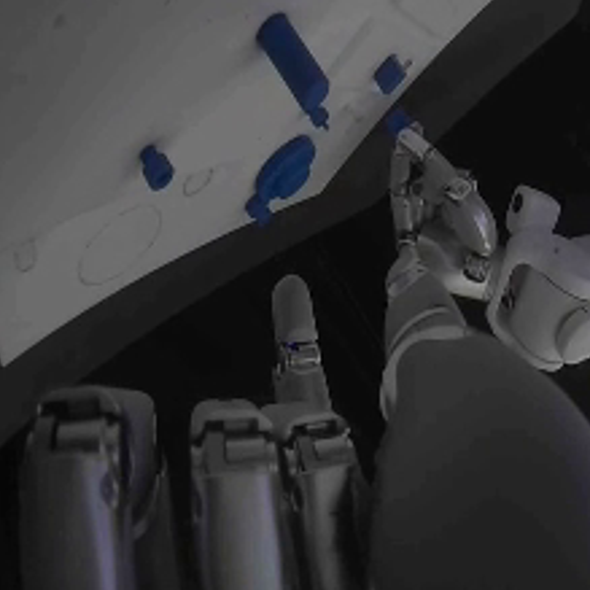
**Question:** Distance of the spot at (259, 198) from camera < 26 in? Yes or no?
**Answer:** yes

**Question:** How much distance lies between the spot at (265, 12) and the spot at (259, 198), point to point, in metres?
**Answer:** My estimate is 0.184 m.

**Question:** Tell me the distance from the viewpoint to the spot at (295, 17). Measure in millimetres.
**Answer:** 163 mm or so.

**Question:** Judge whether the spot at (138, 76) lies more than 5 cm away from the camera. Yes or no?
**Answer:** yes

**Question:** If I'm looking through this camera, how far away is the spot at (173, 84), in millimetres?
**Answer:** Estimated at 147 mm.

